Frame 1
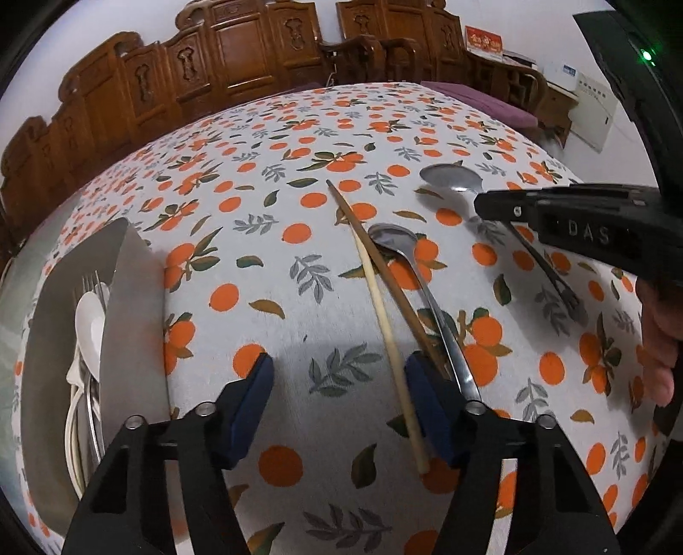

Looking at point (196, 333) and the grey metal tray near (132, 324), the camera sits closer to the grey metal tray near (132, 324).
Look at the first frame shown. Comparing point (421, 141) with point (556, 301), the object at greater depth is point (421, 141).
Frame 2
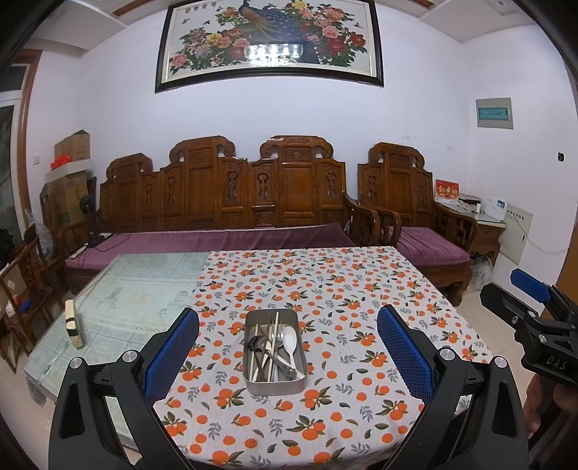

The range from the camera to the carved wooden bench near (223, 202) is 1521 mm.
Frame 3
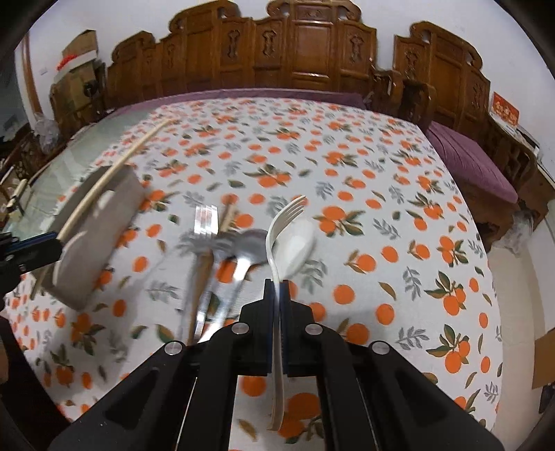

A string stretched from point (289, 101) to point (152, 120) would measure 413 mm.
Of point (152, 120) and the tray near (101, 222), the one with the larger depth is point (152, 120).
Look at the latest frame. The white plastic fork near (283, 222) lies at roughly 178 mm from the camera.
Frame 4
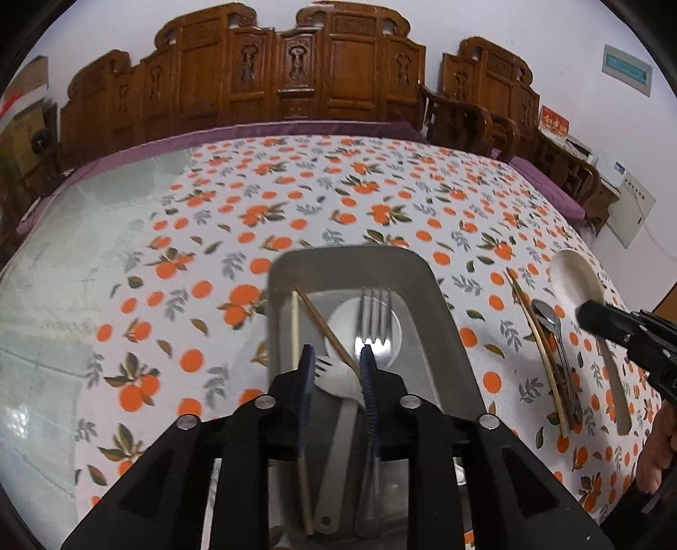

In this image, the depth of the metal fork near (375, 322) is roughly 184 mm.
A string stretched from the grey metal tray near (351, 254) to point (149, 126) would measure 1371 mm.
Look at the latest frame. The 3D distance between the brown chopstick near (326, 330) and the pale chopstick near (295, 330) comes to 28 mm.
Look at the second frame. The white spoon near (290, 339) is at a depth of 462 mm.
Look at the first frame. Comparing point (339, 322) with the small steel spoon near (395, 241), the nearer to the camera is point (339, 322).
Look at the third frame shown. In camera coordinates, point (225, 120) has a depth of 432 mm.
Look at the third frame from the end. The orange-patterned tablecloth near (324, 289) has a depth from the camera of 692 mm.
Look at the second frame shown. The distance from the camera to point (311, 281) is 735 mm.
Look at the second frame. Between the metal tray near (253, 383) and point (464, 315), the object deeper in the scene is point (464, 315).
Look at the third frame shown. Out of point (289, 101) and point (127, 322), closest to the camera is point (127, 322).
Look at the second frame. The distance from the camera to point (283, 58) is 1210 mm.
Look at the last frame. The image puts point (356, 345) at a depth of 179 mm.
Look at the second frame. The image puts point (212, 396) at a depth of 343 mm.
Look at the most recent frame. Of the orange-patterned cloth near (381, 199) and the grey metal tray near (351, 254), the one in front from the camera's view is the grey metal tray.
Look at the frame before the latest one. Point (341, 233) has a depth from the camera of 230 mm.
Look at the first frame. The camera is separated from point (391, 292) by 150 mm.
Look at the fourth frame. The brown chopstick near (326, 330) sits 190 mm from the camera.
